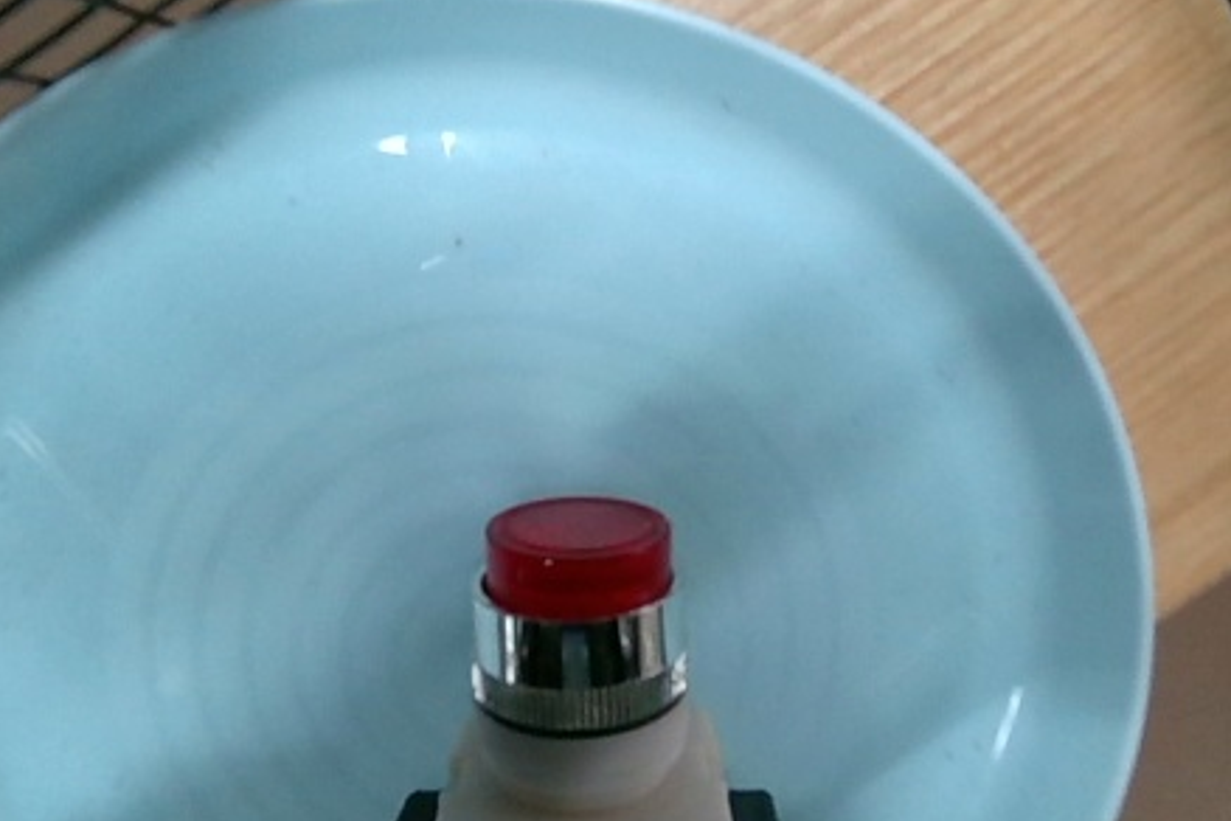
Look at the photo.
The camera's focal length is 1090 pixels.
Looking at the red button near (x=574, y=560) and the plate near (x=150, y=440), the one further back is the plate.
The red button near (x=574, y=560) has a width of 2.1 centimeters.
